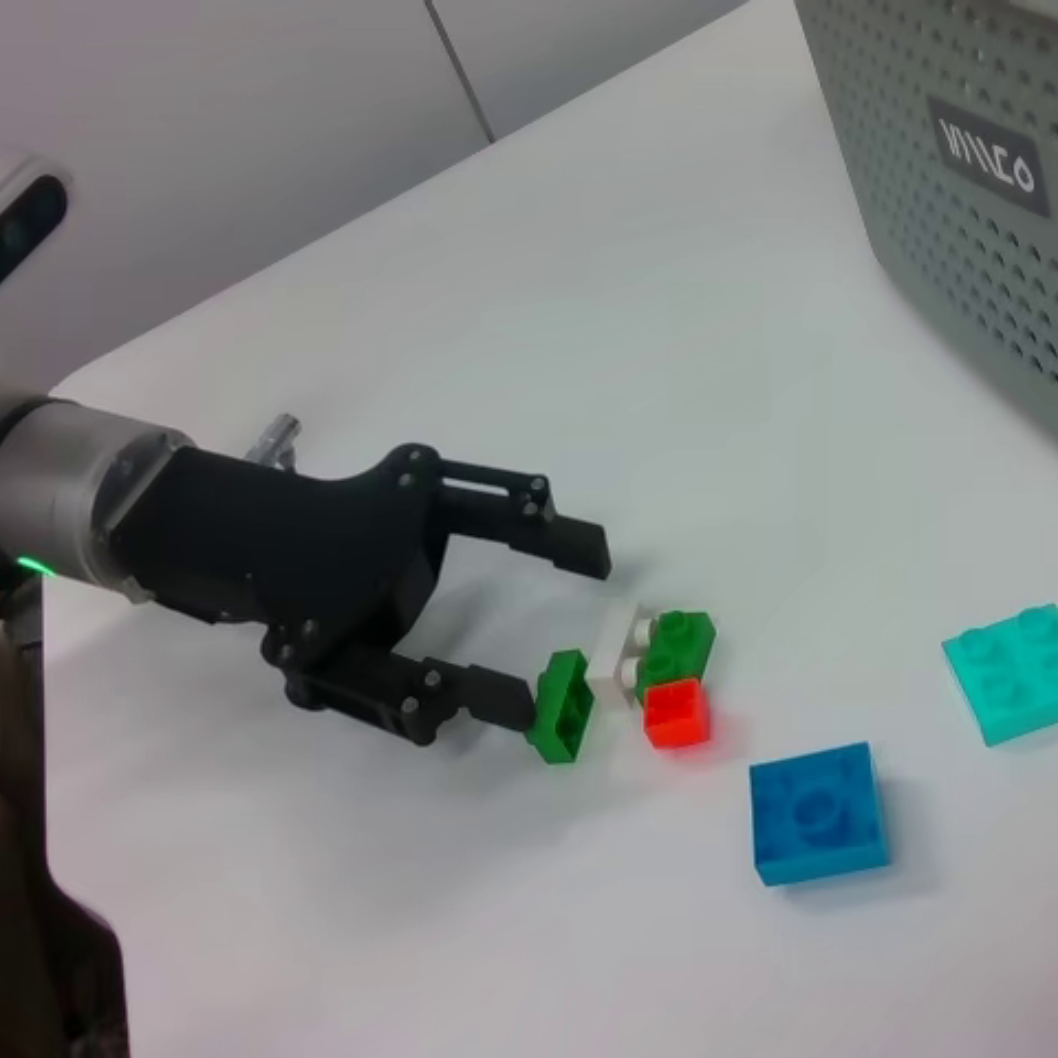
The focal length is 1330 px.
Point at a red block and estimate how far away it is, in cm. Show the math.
Location: (677, 710)
Edge pixels: (670, 684), (681, 745)
Apparent size = sqrt((681 - 670)^2 + (745 - 684)^2) = 62 px
Real size: about 1.8 cm
Distance from the camera = focal length * real size / apparent size = 1330 * 1.8 / 62 = 38.6 cm
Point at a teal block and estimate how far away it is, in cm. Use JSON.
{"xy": [1026, 673], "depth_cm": 34.6}
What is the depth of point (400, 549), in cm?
38.4
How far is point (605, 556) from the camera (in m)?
0.432
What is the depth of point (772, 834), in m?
0.335
